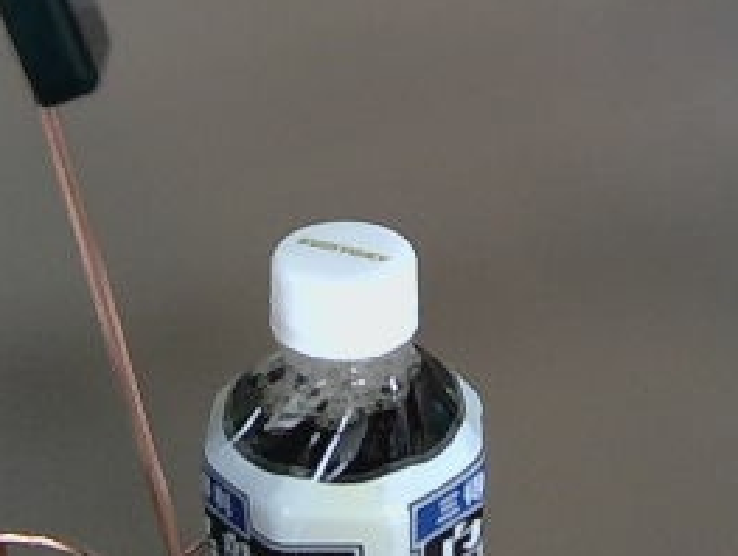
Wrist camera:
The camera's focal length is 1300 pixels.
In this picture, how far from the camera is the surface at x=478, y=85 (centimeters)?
Close to 88.8 centimeters.
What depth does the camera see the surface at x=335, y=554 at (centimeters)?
I'd estimate 25.8 centimeters.
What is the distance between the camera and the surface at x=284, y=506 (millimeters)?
Maybe 257 millimeters.
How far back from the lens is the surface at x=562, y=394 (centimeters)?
The depth is 57.7 centimeters.
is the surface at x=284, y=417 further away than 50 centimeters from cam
no
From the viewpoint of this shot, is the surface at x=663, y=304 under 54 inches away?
yes
